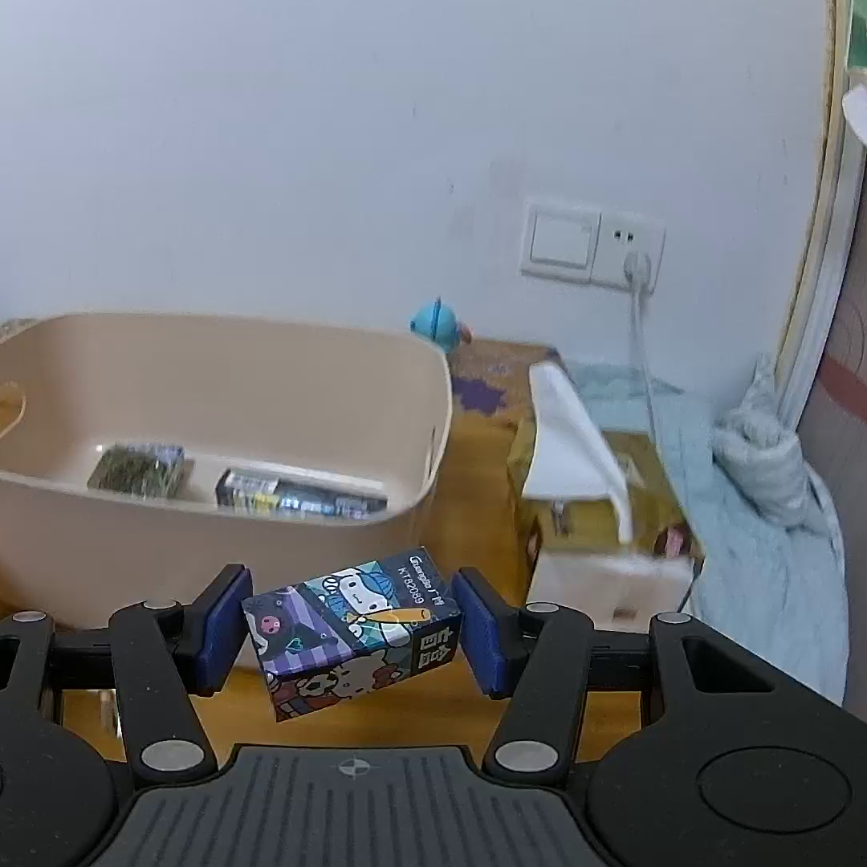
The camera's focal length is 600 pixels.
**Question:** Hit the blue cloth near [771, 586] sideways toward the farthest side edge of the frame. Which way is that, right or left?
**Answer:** left

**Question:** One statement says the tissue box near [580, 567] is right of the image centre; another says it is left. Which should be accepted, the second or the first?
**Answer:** the first

